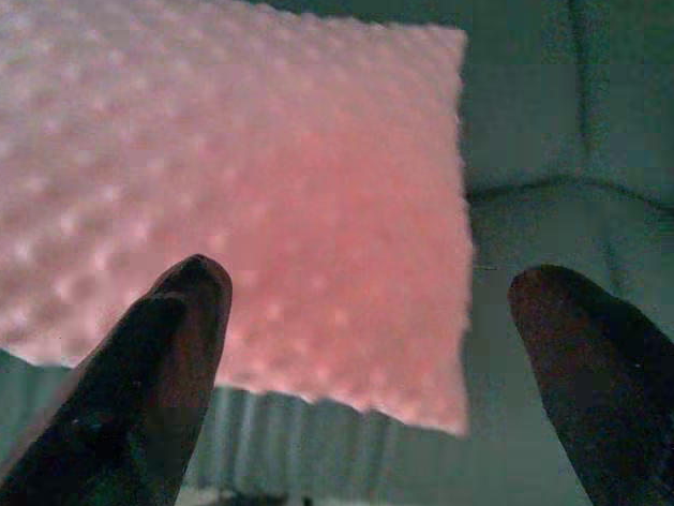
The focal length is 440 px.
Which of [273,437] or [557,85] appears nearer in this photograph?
[273,437]

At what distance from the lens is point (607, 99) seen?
35.7 cm

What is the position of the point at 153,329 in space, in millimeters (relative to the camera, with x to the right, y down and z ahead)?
(-29, 12, 68)

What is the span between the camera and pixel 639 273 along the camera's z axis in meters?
0.311

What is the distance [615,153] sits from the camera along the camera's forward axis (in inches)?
13.65

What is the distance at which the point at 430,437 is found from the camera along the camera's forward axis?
239 millimetres

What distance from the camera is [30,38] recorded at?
170 mm

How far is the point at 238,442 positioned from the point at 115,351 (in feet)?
0.627

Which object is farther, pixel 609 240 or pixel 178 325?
pixel 609 240

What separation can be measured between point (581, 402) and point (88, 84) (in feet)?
0.626

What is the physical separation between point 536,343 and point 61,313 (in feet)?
0.477

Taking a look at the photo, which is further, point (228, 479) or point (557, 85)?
point (557, 85)

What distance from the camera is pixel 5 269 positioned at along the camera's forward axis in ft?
0.458

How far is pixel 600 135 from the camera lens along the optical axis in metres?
0.348

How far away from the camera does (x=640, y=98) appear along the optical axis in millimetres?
361

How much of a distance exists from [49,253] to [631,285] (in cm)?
34.7

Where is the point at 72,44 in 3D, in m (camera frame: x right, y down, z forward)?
(-0.107, -0.084, 0.173)

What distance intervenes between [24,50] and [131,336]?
0.532 ft

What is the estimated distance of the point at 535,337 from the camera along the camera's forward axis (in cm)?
9.3

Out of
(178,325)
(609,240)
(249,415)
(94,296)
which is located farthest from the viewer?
(609,240)

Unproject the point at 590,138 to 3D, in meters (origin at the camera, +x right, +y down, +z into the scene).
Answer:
(0.205, -0.092, 0.346)

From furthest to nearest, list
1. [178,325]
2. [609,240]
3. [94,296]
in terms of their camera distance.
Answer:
[609,240]
[94,296]
[178,325]
